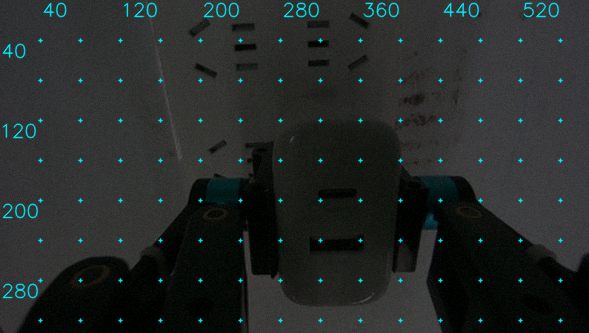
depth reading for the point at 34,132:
134 mm
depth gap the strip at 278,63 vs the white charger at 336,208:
28 mm
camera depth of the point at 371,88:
113 mm
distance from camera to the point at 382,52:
108 mm
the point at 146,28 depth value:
122 mm
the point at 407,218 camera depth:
83 mm
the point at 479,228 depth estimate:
68 mm
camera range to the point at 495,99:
150 mm
